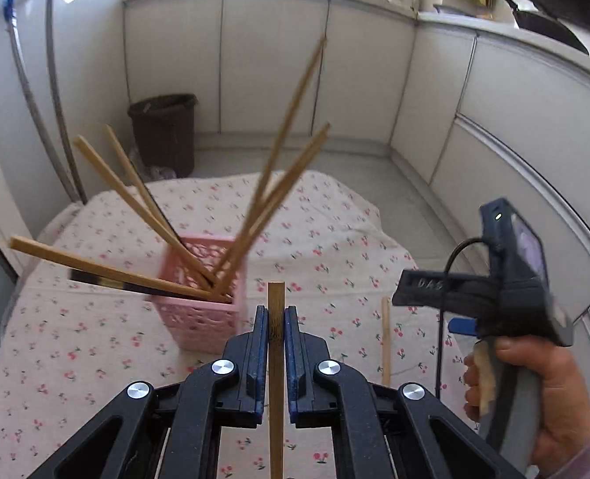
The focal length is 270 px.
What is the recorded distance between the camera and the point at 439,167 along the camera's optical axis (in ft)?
2.915

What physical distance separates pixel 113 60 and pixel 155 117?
354 millimetres

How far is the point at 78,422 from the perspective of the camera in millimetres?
156

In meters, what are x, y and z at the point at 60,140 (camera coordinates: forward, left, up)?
(0.448, 0.574, 0.256)

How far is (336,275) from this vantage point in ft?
1.141

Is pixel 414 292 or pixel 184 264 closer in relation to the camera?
pixel 414 292

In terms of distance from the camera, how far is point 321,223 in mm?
413

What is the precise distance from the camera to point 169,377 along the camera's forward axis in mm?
223

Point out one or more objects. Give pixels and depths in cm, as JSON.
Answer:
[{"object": "pink basket", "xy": [208, 318], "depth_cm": 20.1}]

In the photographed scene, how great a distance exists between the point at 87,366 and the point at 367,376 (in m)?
0.304

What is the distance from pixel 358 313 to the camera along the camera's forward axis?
1.018 feet

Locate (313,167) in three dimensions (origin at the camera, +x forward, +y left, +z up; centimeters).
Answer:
(111.8, -7.9, 30.3)

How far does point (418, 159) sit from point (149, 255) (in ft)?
3.475

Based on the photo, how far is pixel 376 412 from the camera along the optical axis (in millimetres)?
55

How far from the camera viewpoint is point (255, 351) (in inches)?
3.35

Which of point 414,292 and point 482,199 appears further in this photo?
point 482,199

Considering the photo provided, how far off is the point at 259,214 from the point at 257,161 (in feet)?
3.159
